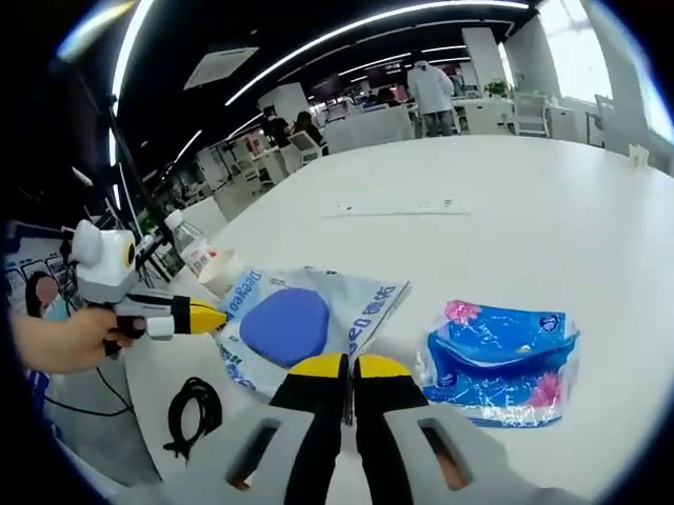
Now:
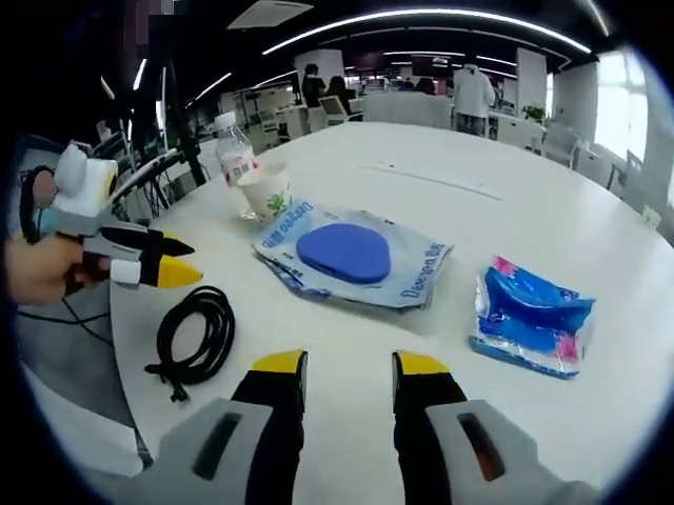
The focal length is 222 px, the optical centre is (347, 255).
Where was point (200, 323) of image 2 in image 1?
[196, 407]
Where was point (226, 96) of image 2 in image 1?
[203, 152]
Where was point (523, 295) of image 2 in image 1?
[479, 353]
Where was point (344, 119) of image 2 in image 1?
[317, 151]
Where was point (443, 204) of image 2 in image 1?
[400, 244]
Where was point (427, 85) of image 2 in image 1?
[386, 95]
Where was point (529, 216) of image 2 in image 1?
[501, 223]
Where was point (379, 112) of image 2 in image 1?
[342, 139]
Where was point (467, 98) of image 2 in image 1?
[427, 96]
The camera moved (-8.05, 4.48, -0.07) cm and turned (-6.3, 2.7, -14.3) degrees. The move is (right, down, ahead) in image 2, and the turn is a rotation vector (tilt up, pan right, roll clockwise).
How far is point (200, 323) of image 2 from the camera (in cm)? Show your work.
In image 1: (196, 407)
Lens distortion: too large to triangulate
Depth ≈ 19.1 cm
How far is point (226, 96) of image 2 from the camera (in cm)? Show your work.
In image 1: (203, 152)
Lens distortion: too large to triangulate
Depth ≈ 371.3 cm
